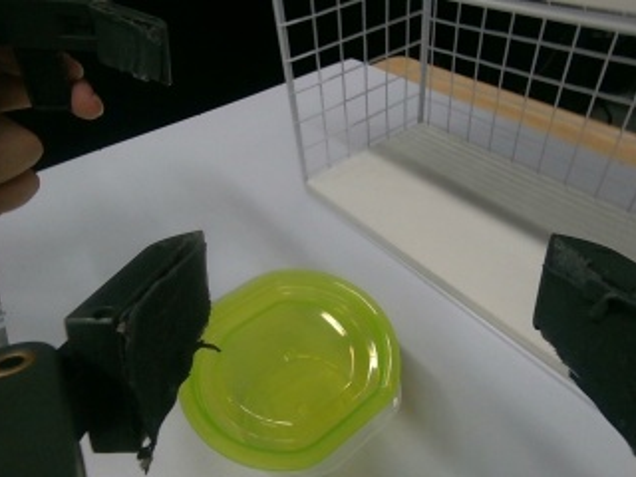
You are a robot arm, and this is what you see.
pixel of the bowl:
(293, 366)
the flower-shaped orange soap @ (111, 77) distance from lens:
not in frame
